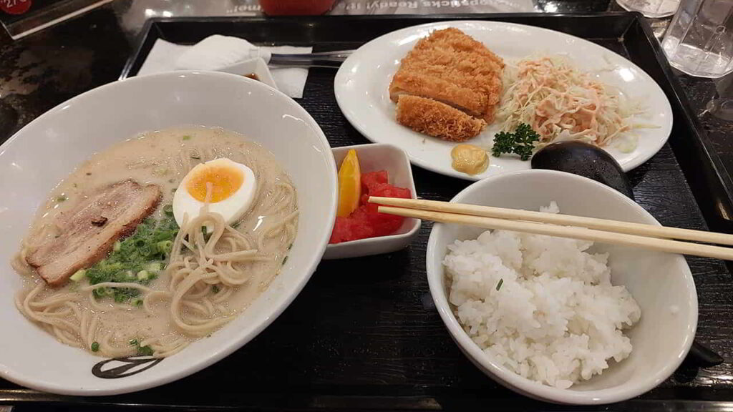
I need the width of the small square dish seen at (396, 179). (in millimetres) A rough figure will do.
It measures about 66 millimetres.
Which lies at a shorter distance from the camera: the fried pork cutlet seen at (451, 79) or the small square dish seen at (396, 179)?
The small square dish is closer.
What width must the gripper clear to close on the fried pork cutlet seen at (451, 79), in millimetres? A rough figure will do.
82 millimetres, roughly.
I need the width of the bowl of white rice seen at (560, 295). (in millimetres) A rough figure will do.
About 127 millimetres across.
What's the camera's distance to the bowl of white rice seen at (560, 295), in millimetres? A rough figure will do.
I'd estimate 238 millimetres.
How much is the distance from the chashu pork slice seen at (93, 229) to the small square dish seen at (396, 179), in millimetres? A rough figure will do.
I get 173 millimetres.
